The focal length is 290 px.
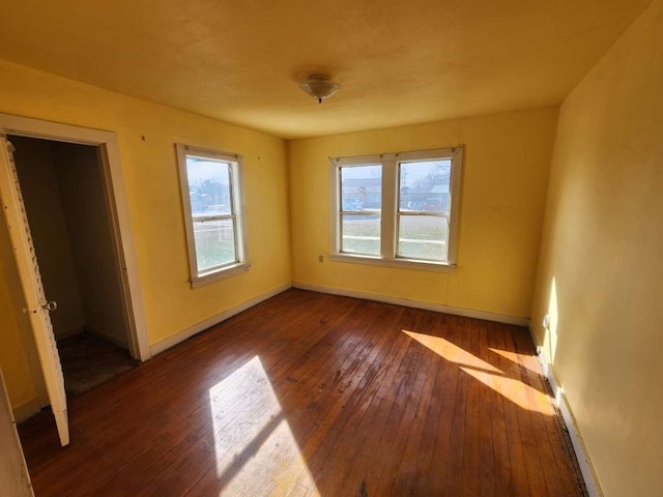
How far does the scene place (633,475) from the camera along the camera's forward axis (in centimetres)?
117

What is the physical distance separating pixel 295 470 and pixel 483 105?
3.41 metres

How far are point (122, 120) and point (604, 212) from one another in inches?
141

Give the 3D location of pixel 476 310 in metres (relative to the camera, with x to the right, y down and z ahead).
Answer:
(1.82, 0.78, 3.60)

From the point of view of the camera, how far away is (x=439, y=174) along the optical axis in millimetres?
3547

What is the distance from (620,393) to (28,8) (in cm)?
324

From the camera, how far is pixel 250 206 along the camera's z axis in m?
3.90

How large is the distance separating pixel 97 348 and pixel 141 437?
169cm

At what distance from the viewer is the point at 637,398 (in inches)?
46.6

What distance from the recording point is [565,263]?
2250mm

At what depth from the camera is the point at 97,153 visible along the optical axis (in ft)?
7.95

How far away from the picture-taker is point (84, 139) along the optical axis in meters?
2.20

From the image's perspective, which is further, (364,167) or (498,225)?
(364,167)

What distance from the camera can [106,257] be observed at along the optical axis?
288 centimetres

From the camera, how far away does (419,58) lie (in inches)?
72.1

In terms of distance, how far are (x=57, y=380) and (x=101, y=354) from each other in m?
1.31

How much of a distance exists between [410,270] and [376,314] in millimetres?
759

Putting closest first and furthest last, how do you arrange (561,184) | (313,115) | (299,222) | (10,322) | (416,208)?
(10,322) < (561,184) < (313,115) < (416,208) < (299,222)

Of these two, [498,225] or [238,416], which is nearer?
[238,416]

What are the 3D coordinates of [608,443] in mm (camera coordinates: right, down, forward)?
(1350, 951, 1389)

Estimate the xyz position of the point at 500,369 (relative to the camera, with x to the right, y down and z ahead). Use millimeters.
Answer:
(1529, 1090, 2574)

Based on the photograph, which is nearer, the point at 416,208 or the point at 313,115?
the point at 313,115

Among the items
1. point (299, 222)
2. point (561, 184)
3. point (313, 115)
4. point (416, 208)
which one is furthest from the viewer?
point (299, 222)
